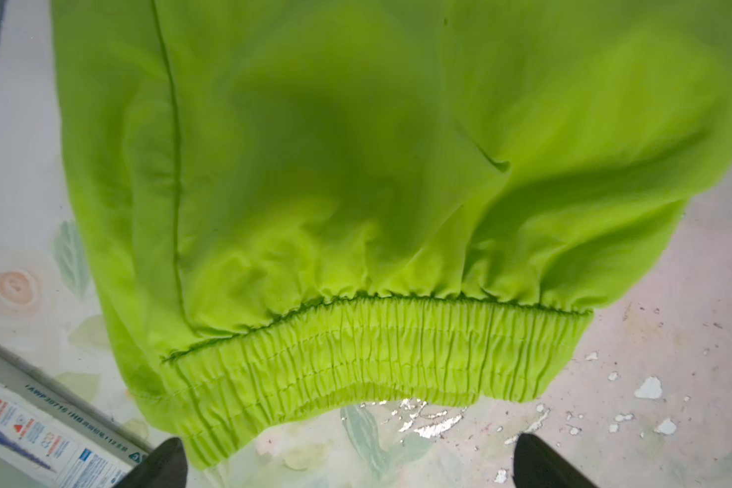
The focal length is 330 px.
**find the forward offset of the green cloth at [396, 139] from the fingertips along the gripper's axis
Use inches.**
3.8

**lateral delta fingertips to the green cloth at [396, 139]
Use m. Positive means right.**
0.023

